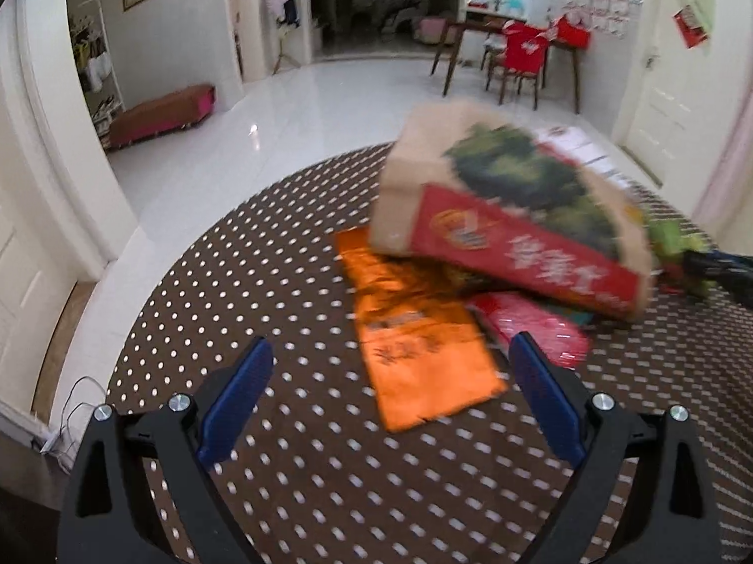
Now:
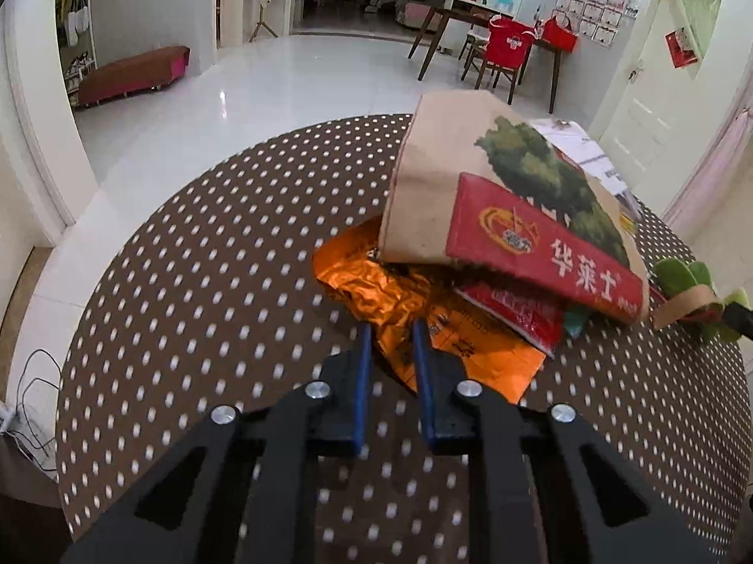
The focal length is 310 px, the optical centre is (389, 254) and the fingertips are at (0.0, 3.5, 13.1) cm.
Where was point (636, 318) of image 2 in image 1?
[631, 312]
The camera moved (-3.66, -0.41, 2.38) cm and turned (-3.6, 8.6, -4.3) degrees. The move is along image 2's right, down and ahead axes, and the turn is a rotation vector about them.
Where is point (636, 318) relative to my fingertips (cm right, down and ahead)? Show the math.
Same point in image 1: (631, 312)
Lens distortion: too large to triangulate
Depth by eye ≈ 14.4 cm
Right of the camera ≈ 15.4 cm
Down from the camera ≈ 4.0 cm
From the fingertips = (right, down, depth) − fingertips = (15.4, 4.0, 14.4) − (0.0, 3.5, 13.1) = (15.4, 0.5, 1.3) cm
Between the fingers? no
